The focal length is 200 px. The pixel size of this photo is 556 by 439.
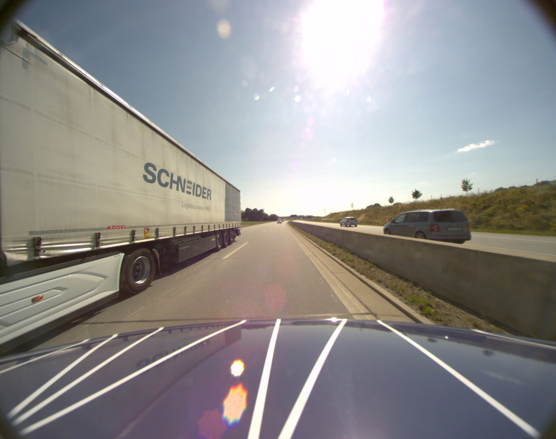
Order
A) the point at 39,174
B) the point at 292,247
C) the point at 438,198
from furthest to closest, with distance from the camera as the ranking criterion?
1. the point at 438,198
2. the point at 292,247
3. the point at 39,174

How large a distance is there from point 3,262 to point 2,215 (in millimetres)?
551

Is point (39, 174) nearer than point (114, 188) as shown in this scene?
Yes

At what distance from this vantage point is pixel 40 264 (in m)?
2.52

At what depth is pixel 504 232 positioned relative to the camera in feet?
17.8

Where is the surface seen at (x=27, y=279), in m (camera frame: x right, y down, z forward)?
(-3.73, 0.85, 2.90)

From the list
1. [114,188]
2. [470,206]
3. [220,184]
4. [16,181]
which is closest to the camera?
[16,181]

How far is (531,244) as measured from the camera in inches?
196

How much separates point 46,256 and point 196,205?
4847mm

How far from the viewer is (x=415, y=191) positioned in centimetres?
4107

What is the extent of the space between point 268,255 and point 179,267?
371cm

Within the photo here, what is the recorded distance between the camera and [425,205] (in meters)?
30.2

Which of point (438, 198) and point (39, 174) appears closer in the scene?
point (39, 174)

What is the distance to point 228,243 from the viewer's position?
38.5ft

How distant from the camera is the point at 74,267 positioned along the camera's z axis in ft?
12.2

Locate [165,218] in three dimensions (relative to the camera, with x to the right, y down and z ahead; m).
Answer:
(-3.10, -0.08, 5.33)

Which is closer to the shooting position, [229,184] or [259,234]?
[229,184]

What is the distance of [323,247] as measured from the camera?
1035 centimetres

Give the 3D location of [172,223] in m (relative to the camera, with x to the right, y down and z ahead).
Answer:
(-3.08, 0.04, 5.62)

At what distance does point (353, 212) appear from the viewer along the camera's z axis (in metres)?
59.2

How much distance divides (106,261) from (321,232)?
483 inches

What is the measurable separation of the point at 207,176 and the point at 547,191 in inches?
1056

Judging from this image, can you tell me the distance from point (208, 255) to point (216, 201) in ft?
8.87
